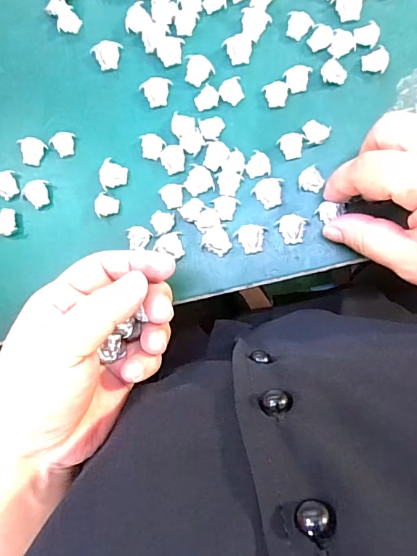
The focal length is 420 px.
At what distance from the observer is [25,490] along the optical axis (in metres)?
0.195

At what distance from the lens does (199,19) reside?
0.264 meters

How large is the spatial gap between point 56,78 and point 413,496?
11.67 inches

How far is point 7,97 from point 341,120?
218 millimetres

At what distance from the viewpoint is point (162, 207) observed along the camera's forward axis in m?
0.258

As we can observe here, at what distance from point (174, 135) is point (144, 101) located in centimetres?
3.1

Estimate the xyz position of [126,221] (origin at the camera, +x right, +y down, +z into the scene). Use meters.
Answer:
(-0.051, -0.036, 0.261)

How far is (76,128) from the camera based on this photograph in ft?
0.889

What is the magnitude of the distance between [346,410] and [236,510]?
50mm

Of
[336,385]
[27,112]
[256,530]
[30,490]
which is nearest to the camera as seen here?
[256,530]

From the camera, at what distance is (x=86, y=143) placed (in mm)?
269

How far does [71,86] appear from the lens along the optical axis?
0.274 meters

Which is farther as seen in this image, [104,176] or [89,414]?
[104,176]

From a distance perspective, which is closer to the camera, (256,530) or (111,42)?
(256,530)

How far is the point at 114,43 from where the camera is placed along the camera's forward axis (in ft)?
0.878

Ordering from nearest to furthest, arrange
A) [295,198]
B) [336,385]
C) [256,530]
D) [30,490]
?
[256,530], [336,385], [30,490], [295,198]

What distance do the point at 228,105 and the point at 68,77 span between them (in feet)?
0.357

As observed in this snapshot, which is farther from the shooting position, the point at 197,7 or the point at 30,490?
the point at 197,7

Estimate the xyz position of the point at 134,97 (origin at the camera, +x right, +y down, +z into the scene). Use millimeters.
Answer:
(-48, -116, 267)

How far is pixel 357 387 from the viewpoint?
155mm

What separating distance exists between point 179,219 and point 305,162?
83 millimetres

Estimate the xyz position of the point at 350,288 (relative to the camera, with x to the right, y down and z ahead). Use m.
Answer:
(0.109, 0.008, 0.319)

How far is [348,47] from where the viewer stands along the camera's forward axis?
0.815ft
